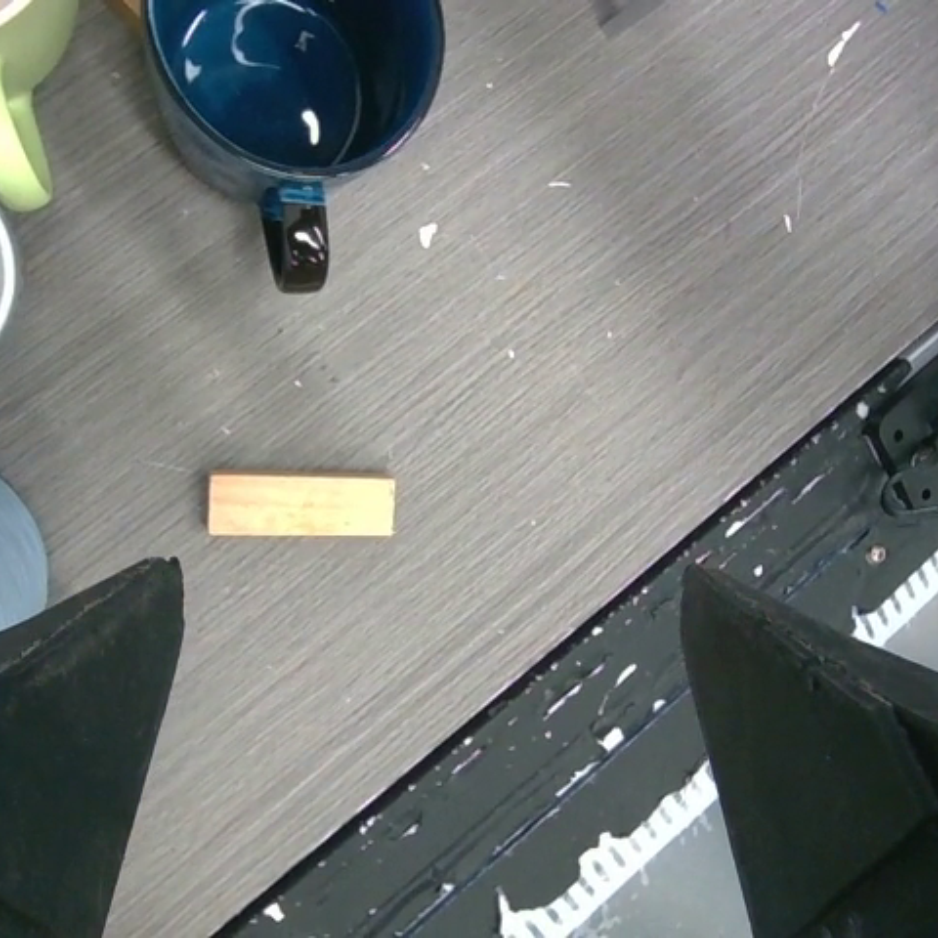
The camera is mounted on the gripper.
Relative to the gripper's fingertips, what are the x, y and z of the navy cup? Camera axes x forward, y left, z up; units meters. (0.175, 0.054, 0.171)
